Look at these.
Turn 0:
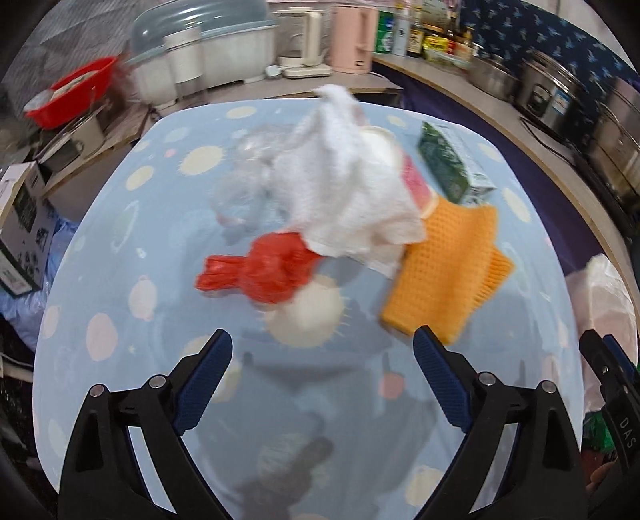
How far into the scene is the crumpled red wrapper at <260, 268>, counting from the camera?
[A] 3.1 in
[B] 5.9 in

B

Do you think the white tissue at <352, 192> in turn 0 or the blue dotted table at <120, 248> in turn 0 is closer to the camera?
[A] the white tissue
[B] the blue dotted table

A

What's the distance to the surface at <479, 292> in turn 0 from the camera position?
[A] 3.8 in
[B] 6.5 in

B

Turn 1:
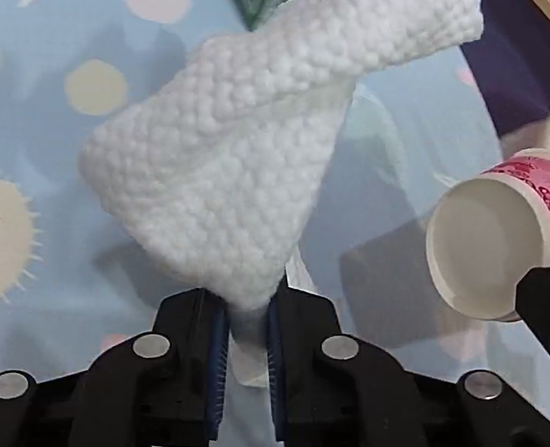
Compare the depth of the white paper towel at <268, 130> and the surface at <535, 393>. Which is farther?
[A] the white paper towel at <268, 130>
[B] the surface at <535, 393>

B

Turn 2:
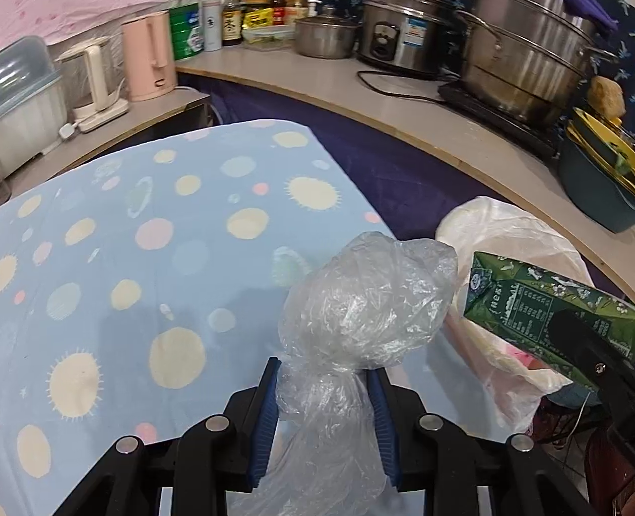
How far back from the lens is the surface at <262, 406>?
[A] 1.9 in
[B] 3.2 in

B

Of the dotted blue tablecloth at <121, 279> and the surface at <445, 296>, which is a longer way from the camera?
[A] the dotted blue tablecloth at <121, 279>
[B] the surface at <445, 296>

A

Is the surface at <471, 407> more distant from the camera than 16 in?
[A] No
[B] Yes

A

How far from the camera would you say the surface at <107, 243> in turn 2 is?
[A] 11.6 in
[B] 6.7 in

A

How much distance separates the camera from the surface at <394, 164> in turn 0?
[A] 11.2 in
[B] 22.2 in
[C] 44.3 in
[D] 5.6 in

D

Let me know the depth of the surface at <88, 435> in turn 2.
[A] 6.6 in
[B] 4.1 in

A

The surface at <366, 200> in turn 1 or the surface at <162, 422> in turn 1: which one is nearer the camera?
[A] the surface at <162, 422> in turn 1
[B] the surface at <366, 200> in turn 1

A

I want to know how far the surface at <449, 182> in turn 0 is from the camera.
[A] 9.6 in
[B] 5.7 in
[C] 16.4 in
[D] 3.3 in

A

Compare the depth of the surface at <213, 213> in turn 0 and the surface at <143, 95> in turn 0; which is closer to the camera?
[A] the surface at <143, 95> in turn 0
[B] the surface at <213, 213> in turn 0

B

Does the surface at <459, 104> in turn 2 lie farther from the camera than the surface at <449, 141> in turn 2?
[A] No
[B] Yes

B

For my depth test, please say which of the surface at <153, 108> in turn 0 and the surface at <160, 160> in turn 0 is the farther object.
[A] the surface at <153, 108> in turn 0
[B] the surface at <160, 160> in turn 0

A

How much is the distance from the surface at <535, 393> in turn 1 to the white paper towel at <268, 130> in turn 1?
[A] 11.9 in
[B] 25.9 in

A

